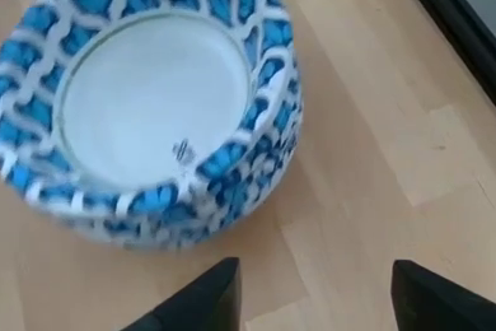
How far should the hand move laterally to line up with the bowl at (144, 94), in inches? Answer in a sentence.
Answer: With respect to the gripper tips, the lateral displacement of the bowl at (144, 94) is 3.7 inches to the left.
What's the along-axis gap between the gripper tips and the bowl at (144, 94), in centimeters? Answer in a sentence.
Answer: In the pointing direction, the distance still to close between the jaws and the bowl at (144, 94) is 17.6 centimeters.
